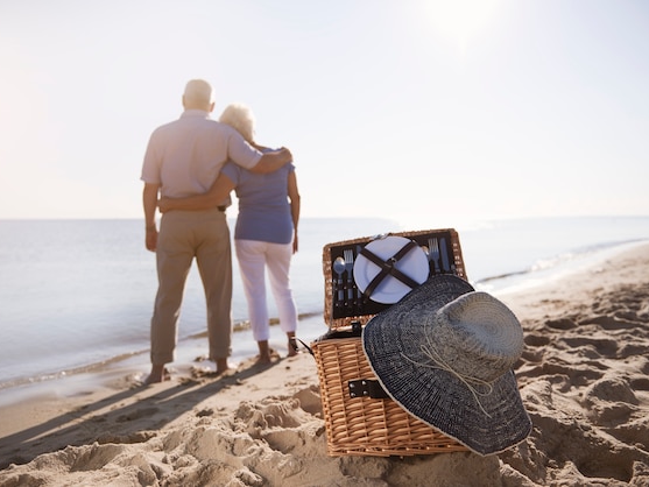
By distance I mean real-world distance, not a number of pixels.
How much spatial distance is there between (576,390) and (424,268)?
1.37 m

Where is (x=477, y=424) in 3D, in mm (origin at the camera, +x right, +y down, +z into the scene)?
(540, 642, 1759)

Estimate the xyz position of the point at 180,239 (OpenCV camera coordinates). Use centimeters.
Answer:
(-112, -3, 379)

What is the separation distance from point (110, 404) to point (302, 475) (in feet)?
6.51

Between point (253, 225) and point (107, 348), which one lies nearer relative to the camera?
point (253, 225)

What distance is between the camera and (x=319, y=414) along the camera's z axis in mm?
2856

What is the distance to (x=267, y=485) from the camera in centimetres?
198

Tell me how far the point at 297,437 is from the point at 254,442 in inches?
8.0

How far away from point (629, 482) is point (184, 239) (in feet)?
10.1

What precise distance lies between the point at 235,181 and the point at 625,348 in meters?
3.32

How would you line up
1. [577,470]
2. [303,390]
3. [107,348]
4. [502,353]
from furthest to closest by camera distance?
[107,348] → [303,390] → [577,470] → [502,353]

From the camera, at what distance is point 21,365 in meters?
4.65

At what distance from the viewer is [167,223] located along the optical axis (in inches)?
150

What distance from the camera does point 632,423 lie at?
248cm

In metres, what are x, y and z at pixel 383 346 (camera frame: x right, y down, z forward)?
(0.23, 0.40, 1.90)

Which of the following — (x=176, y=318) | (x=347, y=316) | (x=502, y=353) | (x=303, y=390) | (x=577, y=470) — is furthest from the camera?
(x=176, y=318)

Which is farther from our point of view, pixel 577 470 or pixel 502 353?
pixel 577 470

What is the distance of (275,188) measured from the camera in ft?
13.9

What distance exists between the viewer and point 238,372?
13.4 feet

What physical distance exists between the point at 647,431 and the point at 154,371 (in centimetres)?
326

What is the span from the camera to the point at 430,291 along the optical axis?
2.19 meters

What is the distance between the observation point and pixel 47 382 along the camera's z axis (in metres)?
4.10
